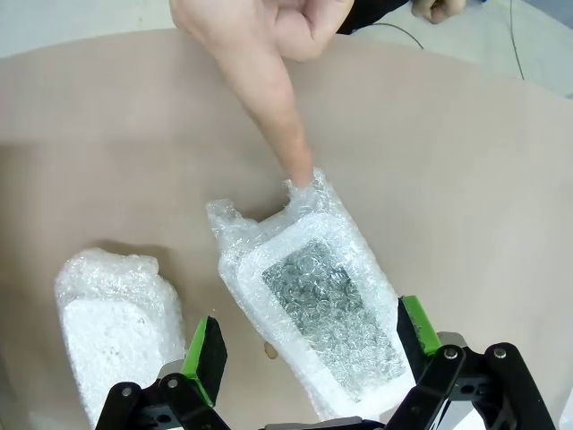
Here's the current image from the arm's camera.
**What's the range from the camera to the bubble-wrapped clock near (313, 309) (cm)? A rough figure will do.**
18 centimetres

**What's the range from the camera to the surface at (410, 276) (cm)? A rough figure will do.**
23 centimetres

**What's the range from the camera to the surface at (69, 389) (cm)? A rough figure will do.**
22 centimetres

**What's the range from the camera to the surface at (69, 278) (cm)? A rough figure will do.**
17 centimetres

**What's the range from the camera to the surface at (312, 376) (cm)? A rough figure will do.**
18 centimetres

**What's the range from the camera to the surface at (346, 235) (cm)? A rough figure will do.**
17 centimetres

